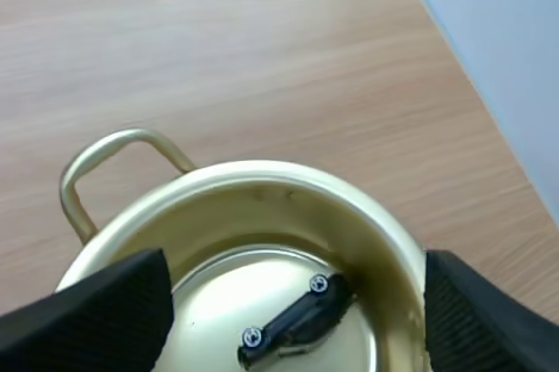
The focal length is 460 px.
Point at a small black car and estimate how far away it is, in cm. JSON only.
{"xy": [290, 324], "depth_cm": 23.0}
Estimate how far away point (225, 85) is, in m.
0.329
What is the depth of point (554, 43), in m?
0.263
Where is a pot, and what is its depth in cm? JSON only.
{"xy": [324, 191], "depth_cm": 22.4}
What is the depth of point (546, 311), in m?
0.273
